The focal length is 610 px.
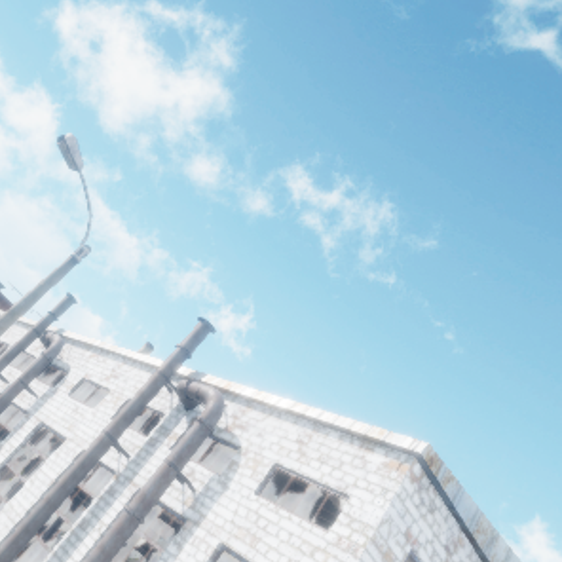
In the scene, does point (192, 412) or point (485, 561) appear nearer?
point (485, 561)

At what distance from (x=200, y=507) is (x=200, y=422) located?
236 cm

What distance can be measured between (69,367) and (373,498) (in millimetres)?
19032

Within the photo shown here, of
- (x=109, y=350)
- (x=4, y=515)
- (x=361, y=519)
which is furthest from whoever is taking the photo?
(x=109, y=350)

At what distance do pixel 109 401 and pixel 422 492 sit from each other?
1416 centimetres

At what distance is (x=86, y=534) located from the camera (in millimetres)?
20317

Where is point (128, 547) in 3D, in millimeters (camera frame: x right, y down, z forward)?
(-11327, 18788, 46416)

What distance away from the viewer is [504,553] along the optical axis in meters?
18.7

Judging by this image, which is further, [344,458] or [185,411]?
[185,411]

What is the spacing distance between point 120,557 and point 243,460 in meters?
32.0

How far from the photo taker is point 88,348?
101ft

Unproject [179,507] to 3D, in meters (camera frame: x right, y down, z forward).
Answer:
(-3.15, 6.59, 19.14)

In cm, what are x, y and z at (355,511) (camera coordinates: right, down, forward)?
(172, 547, 1603)

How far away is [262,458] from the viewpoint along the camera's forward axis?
62.1ft

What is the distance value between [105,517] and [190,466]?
10.6ft

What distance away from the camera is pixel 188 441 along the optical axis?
758 inches

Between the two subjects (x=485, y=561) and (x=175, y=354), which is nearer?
(x=485, y=561)

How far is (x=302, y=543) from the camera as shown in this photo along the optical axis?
1610 cm

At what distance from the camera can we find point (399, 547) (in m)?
16.0

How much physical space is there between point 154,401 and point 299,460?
8.03m

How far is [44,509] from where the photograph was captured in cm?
2043

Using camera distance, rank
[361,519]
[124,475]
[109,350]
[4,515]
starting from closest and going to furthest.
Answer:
[361,519]
[124,475]
[4,515]
[109,350]

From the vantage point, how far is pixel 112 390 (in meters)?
26.4
